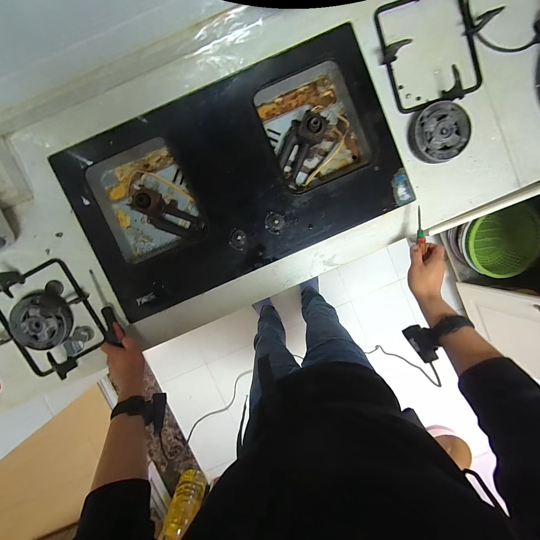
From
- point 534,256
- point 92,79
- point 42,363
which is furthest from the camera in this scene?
point 534,256

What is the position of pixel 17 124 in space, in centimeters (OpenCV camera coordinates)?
(-54.0, -31.1, 53.4)

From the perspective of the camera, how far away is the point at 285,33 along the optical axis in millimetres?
546

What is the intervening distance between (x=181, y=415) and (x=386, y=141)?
1.61m

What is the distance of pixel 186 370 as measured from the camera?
1.42 meters

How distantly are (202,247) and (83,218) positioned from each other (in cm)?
28.4

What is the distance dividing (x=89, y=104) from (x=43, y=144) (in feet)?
0.47

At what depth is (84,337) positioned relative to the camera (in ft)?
2.00

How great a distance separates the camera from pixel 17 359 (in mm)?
618

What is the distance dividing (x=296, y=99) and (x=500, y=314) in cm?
127.1

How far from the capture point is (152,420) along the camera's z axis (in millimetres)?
500

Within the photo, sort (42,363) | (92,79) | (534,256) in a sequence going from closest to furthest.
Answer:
(92,79)
(42,363)
(534,256)

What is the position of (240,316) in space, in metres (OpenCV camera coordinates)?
(-0.161, 0.260, 1.385)

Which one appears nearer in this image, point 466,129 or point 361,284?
point 466,129

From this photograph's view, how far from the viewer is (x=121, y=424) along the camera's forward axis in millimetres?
443

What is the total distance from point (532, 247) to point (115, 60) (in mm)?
1643

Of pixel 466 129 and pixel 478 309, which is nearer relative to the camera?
pixel 466 129

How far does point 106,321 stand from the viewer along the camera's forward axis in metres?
0.59

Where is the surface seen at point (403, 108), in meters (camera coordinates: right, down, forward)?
(0.310, -0.375, 0.568)

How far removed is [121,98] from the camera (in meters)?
0.54

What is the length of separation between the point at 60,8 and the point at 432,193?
109.8 centimetres

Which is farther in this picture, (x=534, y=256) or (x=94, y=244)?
(x=534, y=256)

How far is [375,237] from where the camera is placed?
1.967 ft
